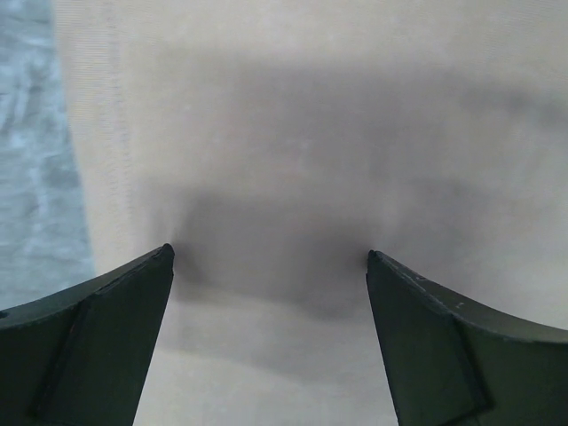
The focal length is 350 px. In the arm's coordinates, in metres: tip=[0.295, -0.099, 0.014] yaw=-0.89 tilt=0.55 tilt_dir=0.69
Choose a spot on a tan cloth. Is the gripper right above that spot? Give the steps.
Tan cloth: at (280, 138)
Going straight down, the gripper lands at: (269, 251)
Offset right in the picture ≈ 0.004 m
Offset up in the picture ≈ 0.049 m
Picture right, in the arm's axes = (cos(yaw), sin(yaw)) = (cos(-0.89), sin(-0.89)) = (0.629, -0.777)
Picture up, in the arm's axes = (-sin(yaw), cos(yaw)) = (0.777, 0.629)
Move = offset right × picture right + offset up × picture up = 0.004 × (0.629, -0.777) + 0.049 × (0.777, 0.629) = (0.041, 0.028) m
Goal = tip + move = (0.295, -0.099) + (0.041, 0.028) = (0.336, -0.071) m
Distance to move = √(0.041² + 0.028²) = 0.050 m
Lined up (within 0.02 m)? 0.050 ≥ 0.02, so no
